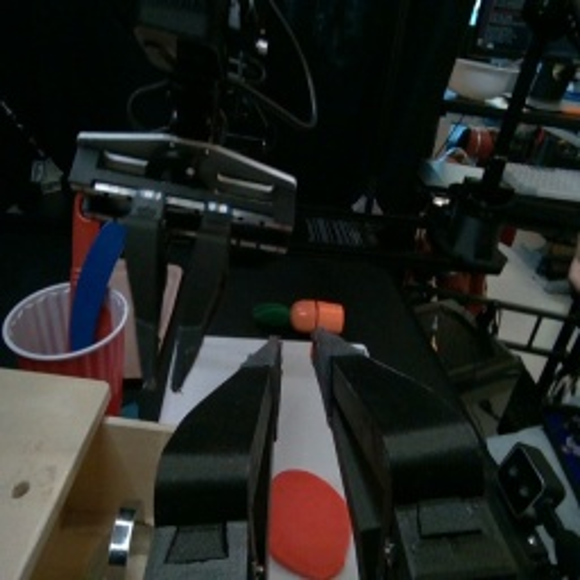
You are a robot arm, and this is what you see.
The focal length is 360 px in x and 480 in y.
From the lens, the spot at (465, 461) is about 7.2 cm away.
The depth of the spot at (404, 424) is 7.8 cm.
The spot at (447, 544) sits 6.6 cm from the camera.
